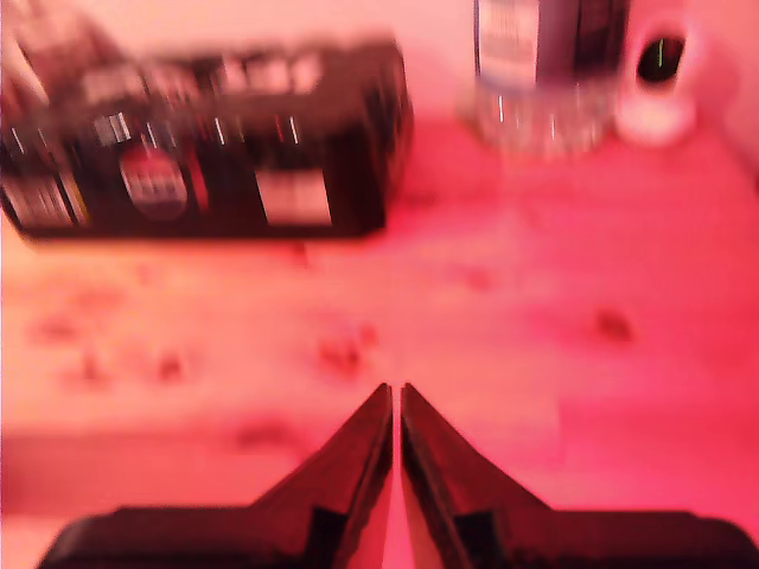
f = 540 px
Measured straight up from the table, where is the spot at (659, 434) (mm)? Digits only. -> 0
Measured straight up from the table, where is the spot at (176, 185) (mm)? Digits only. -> 68
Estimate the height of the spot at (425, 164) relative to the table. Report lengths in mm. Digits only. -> 0
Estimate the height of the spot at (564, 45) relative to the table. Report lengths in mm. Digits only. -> 119
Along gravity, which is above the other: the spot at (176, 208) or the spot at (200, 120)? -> spot at (200, 120)
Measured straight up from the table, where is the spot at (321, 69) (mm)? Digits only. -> 118
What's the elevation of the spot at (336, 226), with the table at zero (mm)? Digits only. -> 23
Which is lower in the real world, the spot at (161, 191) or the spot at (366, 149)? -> spot at (161, 191)
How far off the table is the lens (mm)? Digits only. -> 290
